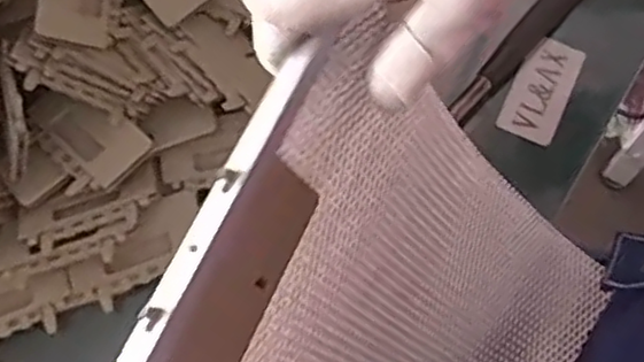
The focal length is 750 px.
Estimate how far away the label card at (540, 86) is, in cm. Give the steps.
Edge pixels: (562, 42), (521, 138)
Actual size ≈ 7.4 cm
Size in pixels = √((562 − 521)² + (138 − 42)²) = 104 px
Distance = focal length × actual size ÷ size in pixels = 750 × 7.4 ÷ 104 = 53.4 cm
